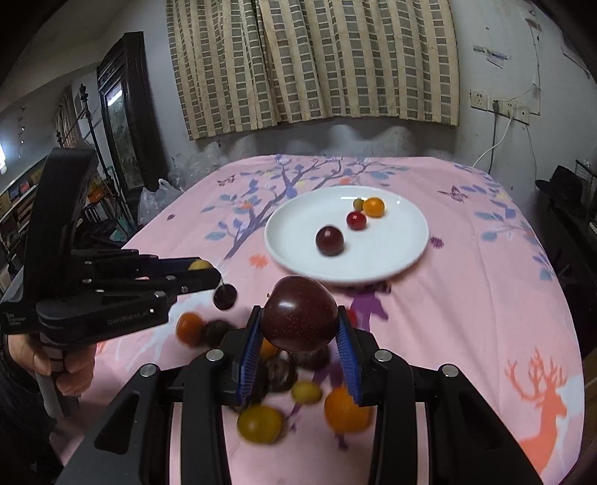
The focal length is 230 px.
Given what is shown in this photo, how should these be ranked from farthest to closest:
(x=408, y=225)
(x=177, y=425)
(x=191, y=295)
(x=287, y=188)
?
(x=287, y=188), (x=408, y=225), (x=191, y=295), (x=177, y=425)

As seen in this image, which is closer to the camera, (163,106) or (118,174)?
(163,106)

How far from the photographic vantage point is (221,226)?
0.459m

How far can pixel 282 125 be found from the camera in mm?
1042

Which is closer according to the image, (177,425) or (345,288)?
(177,425)

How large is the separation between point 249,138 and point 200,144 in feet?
1.281

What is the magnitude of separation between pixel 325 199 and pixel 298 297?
0.365 m

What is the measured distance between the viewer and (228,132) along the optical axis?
109.6 cm

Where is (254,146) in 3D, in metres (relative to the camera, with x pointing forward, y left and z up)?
(1.171, 0.254, 0.607)

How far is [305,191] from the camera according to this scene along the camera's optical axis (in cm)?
51.6

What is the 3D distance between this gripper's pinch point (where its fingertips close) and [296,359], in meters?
0.104

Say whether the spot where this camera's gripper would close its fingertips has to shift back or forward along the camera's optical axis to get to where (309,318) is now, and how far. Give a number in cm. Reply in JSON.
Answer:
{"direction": "back", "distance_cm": 2.8}

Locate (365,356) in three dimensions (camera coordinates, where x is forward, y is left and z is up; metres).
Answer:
(0.079, -0.025, -0.039)

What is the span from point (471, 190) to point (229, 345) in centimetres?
57.8

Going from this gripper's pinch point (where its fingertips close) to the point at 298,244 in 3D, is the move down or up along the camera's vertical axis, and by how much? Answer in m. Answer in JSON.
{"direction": "up", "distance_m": 0.052}

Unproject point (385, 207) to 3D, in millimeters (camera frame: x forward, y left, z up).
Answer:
(399, -158, 86)

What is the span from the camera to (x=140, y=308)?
3.76 inches

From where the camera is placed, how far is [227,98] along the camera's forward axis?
3.238ft

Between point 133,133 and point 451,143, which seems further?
point 133,133

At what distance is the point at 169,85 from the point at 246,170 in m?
1.148

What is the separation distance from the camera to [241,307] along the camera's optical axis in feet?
0.946

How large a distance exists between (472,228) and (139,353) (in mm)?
573

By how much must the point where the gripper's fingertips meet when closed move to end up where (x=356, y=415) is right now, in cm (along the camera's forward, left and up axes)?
(1.3, -4.2, -8.8)

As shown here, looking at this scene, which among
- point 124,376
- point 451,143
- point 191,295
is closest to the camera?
point 124,376

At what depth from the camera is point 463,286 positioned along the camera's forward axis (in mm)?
247

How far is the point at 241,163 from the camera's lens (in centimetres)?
73.9

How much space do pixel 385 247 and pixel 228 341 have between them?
0.961ft
